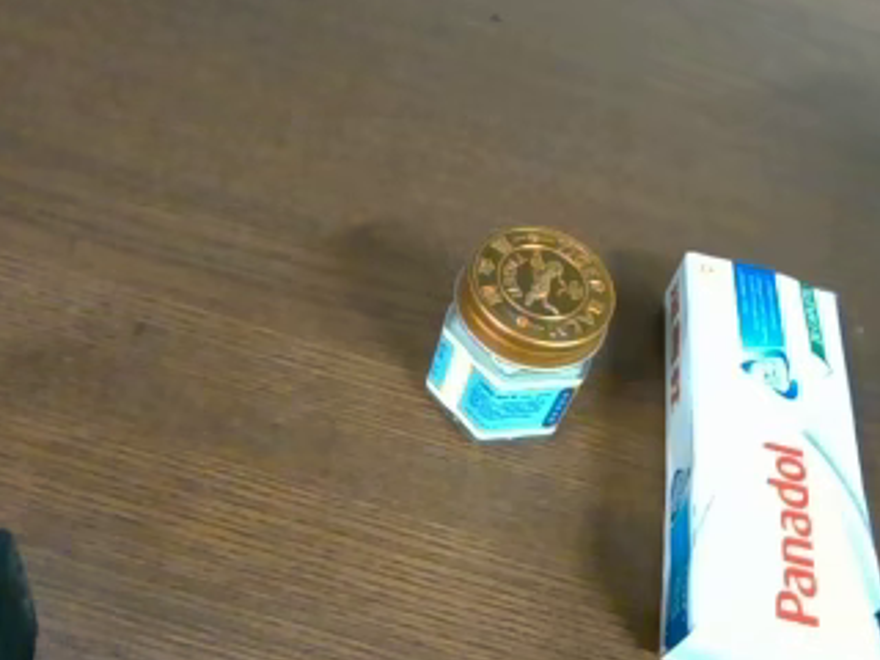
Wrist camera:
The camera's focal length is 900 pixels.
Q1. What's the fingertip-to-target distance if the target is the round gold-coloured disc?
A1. 13.3 centimeters

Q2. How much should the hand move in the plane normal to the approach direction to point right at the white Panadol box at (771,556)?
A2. right 7.3 centimeters, then down 8.8 centimeters

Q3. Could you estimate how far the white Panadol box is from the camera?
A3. 21.6 centimeters

